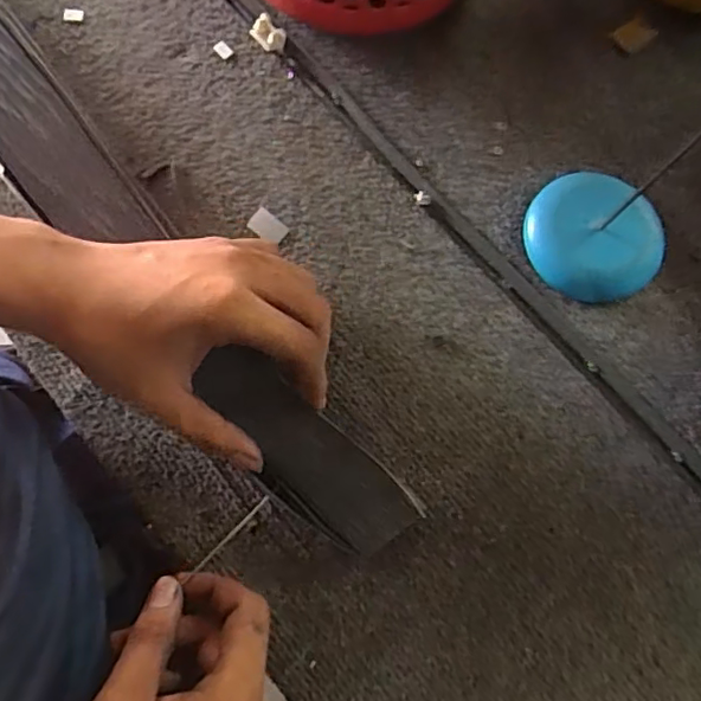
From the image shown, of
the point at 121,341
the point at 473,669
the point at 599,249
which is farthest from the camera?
the point at 599,249

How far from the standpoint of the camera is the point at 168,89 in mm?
453

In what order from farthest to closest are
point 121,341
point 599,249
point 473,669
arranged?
point 599,249 → point 473,669 → point 121,341

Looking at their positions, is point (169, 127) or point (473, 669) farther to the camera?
point (169, 127)

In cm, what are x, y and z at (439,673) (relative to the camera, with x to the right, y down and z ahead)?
(4.9, 17.8, 37.1)

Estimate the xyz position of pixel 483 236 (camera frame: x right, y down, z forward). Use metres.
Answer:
(0.085, -0.073, 0.428)

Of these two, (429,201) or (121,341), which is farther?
(429,201)

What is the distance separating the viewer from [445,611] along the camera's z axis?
1.242 feet

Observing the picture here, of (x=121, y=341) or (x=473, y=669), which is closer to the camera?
(x=121, y=341)

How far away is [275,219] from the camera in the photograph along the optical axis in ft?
1.42

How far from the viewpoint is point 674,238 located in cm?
42.7

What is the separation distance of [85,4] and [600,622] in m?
0.52

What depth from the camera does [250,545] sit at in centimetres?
38.5

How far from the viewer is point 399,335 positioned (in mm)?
415

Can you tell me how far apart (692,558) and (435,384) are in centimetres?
17.5

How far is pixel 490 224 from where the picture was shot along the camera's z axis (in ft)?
1.41

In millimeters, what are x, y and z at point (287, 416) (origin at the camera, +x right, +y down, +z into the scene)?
(-36, 37, 382)

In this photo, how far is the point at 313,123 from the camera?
17.60 inches

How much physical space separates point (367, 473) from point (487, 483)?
0.07m

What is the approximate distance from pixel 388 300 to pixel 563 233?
4.53 inches

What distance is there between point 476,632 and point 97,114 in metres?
0.40

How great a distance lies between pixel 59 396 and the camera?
405 millimetres

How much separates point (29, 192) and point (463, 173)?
0.894 feet
